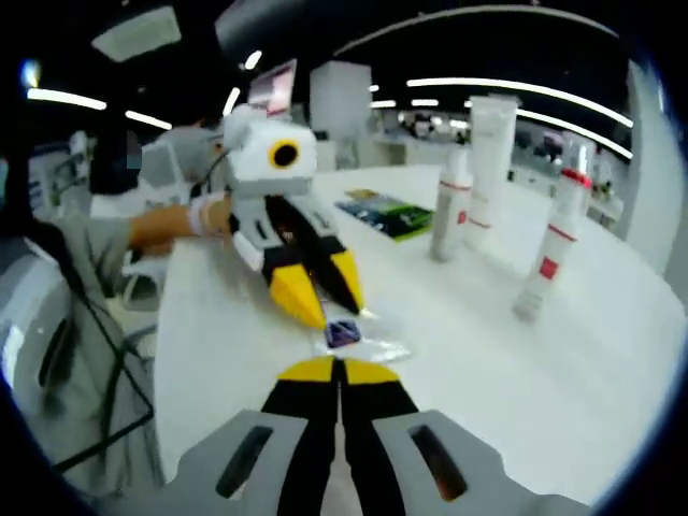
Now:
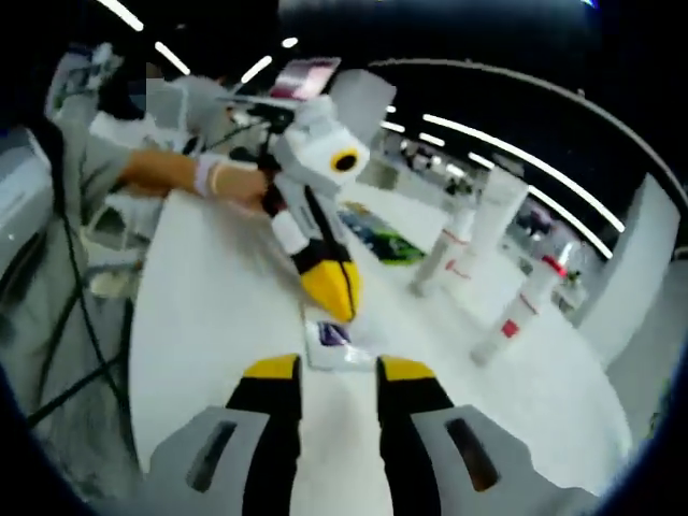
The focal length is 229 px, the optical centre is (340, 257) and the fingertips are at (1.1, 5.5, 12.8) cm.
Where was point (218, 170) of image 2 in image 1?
[207, 208]
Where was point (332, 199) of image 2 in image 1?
[310, 195]
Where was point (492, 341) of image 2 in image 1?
[530, 288]
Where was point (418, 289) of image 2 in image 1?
[439, 255]
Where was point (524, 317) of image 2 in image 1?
[560, 248]
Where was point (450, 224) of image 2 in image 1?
[444, 172]
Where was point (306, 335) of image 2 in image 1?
[313, 342]
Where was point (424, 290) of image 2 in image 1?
[445, 254]
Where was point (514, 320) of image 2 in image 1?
[550, 256]
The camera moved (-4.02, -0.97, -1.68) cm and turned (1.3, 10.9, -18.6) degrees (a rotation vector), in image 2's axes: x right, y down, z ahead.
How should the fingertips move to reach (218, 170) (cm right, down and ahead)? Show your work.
Same point in image 1: (207, 208)
Lens distortion: noticeable, but triangulation still works here
Without the rotation = (207, 208) rotated by (-1.3, -10.9, 18.6) degrees = (169, 155)
Shift in x = 169 - 218 = -49 px
Pixels from centre = 169 - 340 = -171 px
Depth = (focal length * move right - pixels from centre * move ahead) / shift = (229 * (-4.02) - (-171) * (-1.68)) / (-49) = (-920.58 - 287.28) / (-49) = -1207.86 / (-49) = 24.7 cm
Right of the camera: about -15.6 cm
Down from the camera: about -11.1 cm
Offset = (right, down, depth) - fingertips = (-15.6, -11.1, 24.7) - (1.1, 5.5, 12.8) = (-16.7, -16.6, 11.9) cm
Would closing now pinch that exact spot? no
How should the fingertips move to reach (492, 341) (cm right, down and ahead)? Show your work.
Same point in image 1: (530, 288)
Lens distortion: noticeable, but triangulation still works here
Without the rotation = (530, 288) rotated by (-1.3, -10.9, 18.6) degrees = (450, 335)
Shift in x = 450 - 492 = -42 px
Pixels from centre = 450 - 340 = 110 px
Depth = (focal length * move right - pixels from centre * move ahead) / shift = (229 * (-4.02) - 110 * (-1.68)) / (-42) = (-920.58 - (-184.8)) / (-42) = -735.78 / (-42) = 17.5 cm
Right of the camera: about 14.7 cm
Down from the camera: about 8.1 cm
Offset = (right, down, depth) - fingertips = (14.7, 8.1, 17.5) - (1.1, 5.5, 12.8) = (13.6, 2.6, 4.7) cm
Would closing now pinch that exact spot? no
